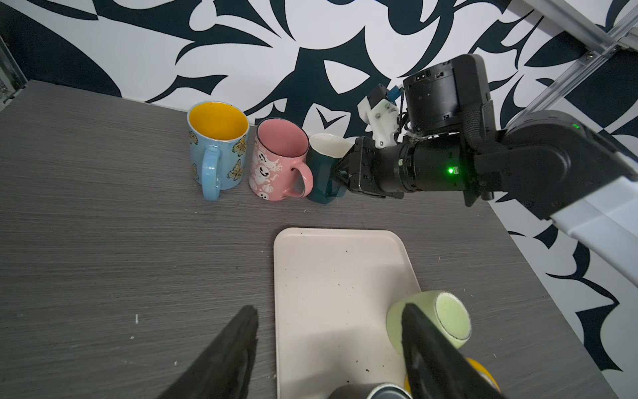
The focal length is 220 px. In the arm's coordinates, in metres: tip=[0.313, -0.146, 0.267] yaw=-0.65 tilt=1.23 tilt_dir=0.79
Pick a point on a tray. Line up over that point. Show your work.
Tray: at (344, 273)
Spot straight below the gripper: (249, 379)
Offset right in the picture: about 0.132 m
Offset up in the picture: about 0.139 m
Picture right, in the arm's axes = (cos(yaw), sin(yaw)) = (cos(-0.65), sin(-0.65)) = (0.796, -0.605)
Picture up, in the arm's axes = (-sin(yaw), cos(yaw)) = (0.605, 0.796)
Move = offset right * picture right + offset up * picture up = 0.132 * (0.796, -0.605) + 0.139 * (0.605, 0.796) = (0.189, 0.031) m
Goal = tip + move = (0.313, -0.146) + (0.189, 0.031) = (0.502, -0.115) m
Distance to move = sqrt(0.189^2 + 0.031^2) = 0.192 m
Already lined up (within 0.02 m)? 0.192 >= 0.02, so no
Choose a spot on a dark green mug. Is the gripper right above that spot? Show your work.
Dark green mug: at (320, 155)
Spot straight below the gripper: (249, 379)
Offset right in the picture: about 0.041 m
Offset up in the picture: about 0.265 m
Picture right, in the arm's axes = (cos(yaw), sin(yaw)) = (cos(-0.65), sin(-0.65)) = (0.796, -0.605)
Picture up, in the arm's axes = (-sin(yaw), cos(yaw)) = (0.605, 0.796)
Move = offset right * picture right + offset up * picture up = 0.041 * (0.796, -0.605) + 0.265 * (0.605, 0.796) = (0.193, 0.186) m
Goal = tip + move = (0.313, -0.146) + (0.193, 0.186) = (0.506, 0.040) m
Distance to move = sqrt(0.193^2 + 0.186^2) = 0.268 m
Lined up (within 0.02 m)? 0.268 >= 0.02, so no
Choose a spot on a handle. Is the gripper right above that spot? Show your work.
Handle: at (211, 155)
Spot straight below the gripper: (249, 379)
Offset right in the picture: about -0.113 m
Offset up in the picture: about 0.216 m
Picture right, in the arm's axes = (cos(yaw), sin(yaw)) = (cos(-0.65), sin(-0.65)) = (0.796, -0.605)
Picture up, in the arm's axes = (-sin(yaw), cos(yaw)) = (0.605, 0.796)
Move = offset right * picture right + offset up * picture up = -0.113 * (0.796, -0.605) + 0.216 * (0.605, 0.796) = (0.041, 0.240) m
Goal = tip + move = (0.313, -0.146) + (0.041, 0.240) = (0.354, 0.094) m
Distance to move = sqrt(0.041^2 + 0.240^2) = 0.243 m
Lined up (within 0.02 m)? 0.243 >= 0.02, so no
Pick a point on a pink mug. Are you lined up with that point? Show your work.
Pink mug: at (282, 144)
Spot straight below the gripper: (249, 379)
Offset right in the picture: about -0.020 m, ignoring height (the point only appears right of the landing spot because of the viewpoint)
Offset up in the picture: about 0.301 m
Picture right, in the arm's axes = (cos(yaw), sin(yaw)) = (cos(-0.65), sin(-0.65)) = (0.796, -0.605)
Picture up, in the arm's axes = (-sin(yaw), cos(yaw)) = (0.605, 0.796)
Move = offset right * picture right + offset up * picture up = -0.020 * (0.796, -0.605) + 0.301 * (0.605, 0.796) = (0.166, 0.252) m
Goal = tip + move = (0.313, -0.146) + (0.166, 0.252) = (0.479, 0.106) m
Distance to move = sqrt(0.166^2 + 0.252^2) = 0.302 m
Lined up (within 0.02 m)? 0.302 >= 0.02, so no
